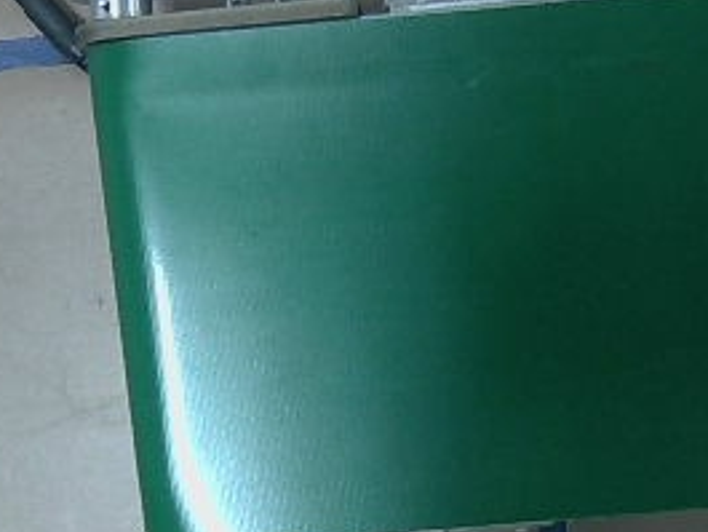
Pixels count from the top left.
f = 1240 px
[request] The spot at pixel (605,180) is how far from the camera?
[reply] 35 centimetres.
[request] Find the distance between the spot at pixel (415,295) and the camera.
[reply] 36 centimetres.
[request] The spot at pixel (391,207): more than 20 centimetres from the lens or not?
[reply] Yes.
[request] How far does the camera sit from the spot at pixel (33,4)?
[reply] 42 centimetres.
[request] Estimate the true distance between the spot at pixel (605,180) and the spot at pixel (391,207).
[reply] 6 centimetres.
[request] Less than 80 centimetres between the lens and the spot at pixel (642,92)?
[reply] Yes.
